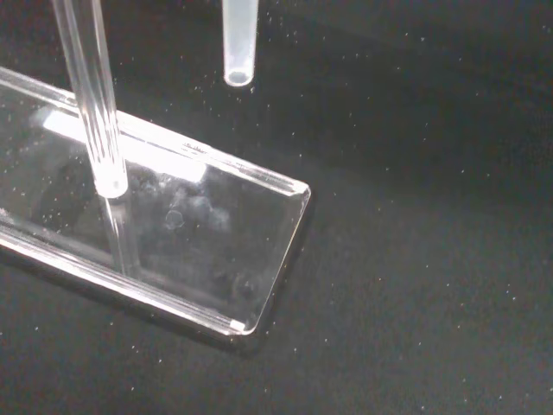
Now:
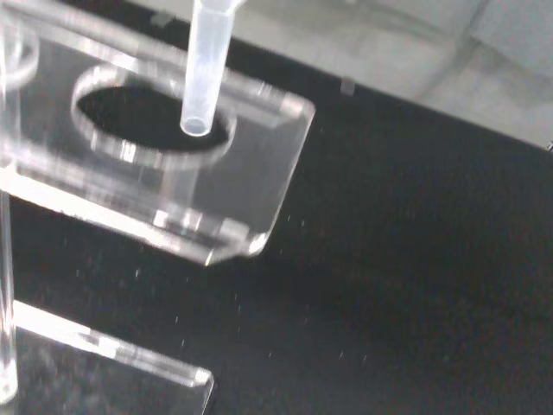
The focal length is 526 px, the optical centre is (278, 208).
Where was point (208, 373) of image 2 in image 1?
[306, 185]
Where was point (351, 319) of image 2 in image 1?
[456, 140]
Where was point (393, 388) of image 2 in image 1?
[498, 208]
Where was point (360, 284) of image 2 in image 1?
[469, 106]
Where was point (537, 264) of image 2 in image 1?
out of view
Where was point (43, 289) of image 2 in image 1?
[144, 101]
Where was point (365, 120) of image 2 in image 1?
out of view
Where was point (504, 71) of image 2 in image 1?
out of view
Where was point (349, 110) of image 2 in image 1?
out of view
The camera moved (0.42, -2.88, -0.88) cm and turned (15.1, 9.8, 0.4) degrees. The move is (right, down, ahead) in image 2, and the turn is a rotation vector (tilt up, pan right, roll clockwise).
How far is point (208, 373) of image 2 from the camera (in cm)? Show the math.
In image 1: (306, 185)
Lens distortion: small
Without the rotation = (306, 185) rotated by (-15.1, -9.8, -0.4) degrees = (215, 326)
Shift in y = 326 − 373 = -47 px
Pixels from centre = 326 − 208 = 118 px
Depth = (focal length × move down − pixels from centre × move ahead) / shift = (526 × (-2.88) − 118 × (-0.88)) / (-47) = (-1514.88 − (-103.84)) / (-47) = -1411.04 / (-47) = 30.0 cm
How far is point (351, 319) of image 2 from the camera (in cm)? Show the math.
In image 1: (456, 140)
Lens distortion: small
Without the rotation = (456, 140) rotated by (-15.1, -9.8, -0.4) degrees = (360, 279)
Shift in y = 279 − 319 = -40 px
Pixels from centre = 279 − 208 = 71 px
Depth = (focal length × move down − pixels from centre × move ahead) / shift = (526 × (-2.88) − 71 × (-0.88)) / (-40) = (-1514.88 − (-62.48)) / (-40) = -1452.4 / (-40) = 36.3 cm
